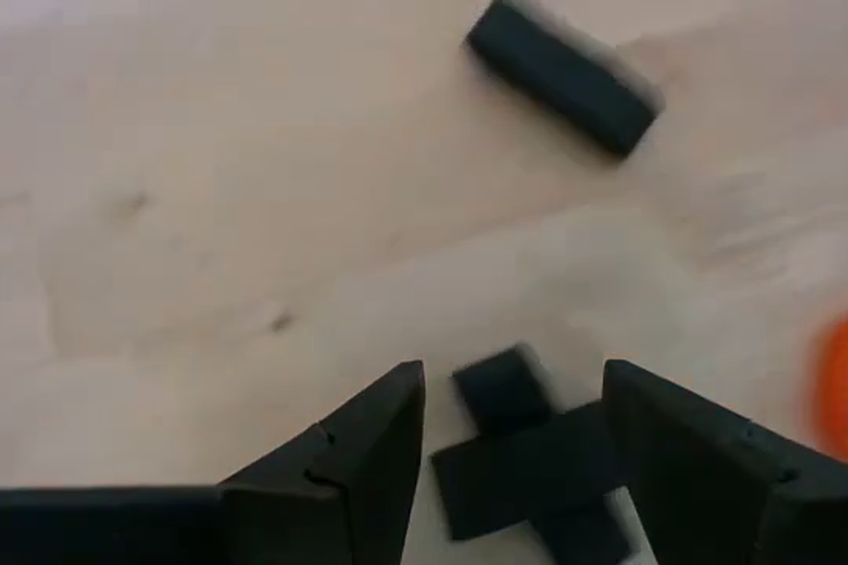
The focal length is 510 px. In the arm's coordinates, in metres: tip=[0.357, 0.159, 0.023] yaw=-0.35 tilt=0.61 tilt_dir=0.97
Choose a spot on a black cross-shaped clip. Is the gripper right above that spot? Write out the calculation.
Black cross-shaped clip: at (526, 454)
Spot straight below the gripper: (509, 378)
Error right in the image ≈ 0.004 m
Error up in the image ≈ -0.016 m
Image right, in the arm's axes = (cos(yaw), sin(yaw)) = (cos(-0.35), sin(-0.35)) = (0.939, -0.343)
Image up, in the arm's axes = (-sin(yaw), cos(yaw)) = (0.343, 0.939)
Move = error right · image right + error up · image up = 0.004 · (0.939, -0.343) + (-0.016) · (0.343, 0.939) = (-0.002, -0.016) m
Goal = tip + move = (0.357, 0.159) + (-0.002, -0.016) = (0.355, 0.143) m
Distance to move = √((-0.002)² + (-0.016)²) = 0.016 m
Lined up (within 0.02 m)? 0.016 < 0.02, so yes
